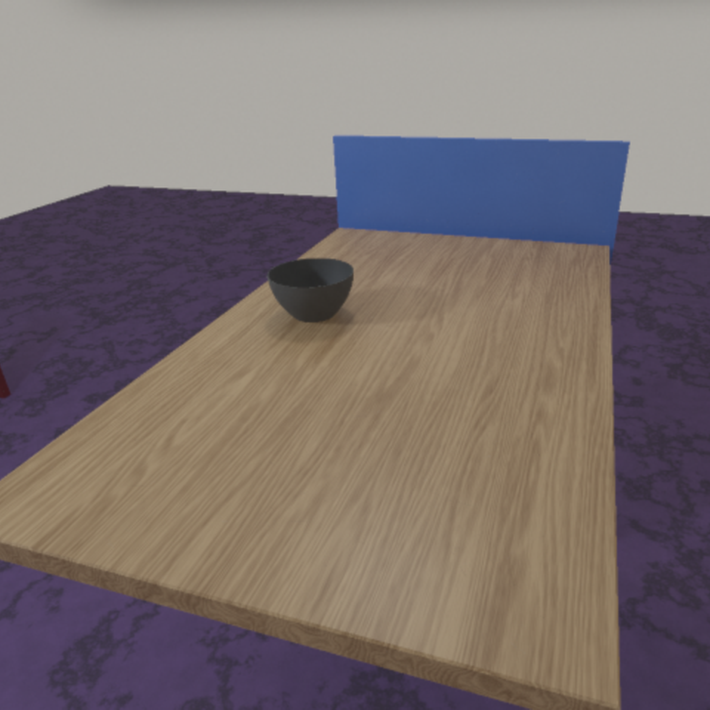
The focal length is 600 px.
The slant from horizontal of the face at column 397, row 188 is 90°.
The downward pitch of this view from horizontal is 28°.
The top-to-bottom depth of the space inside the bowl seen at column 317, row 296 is 2.6 inches.
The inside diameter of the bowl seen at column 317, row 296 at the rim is 5.3 inches.
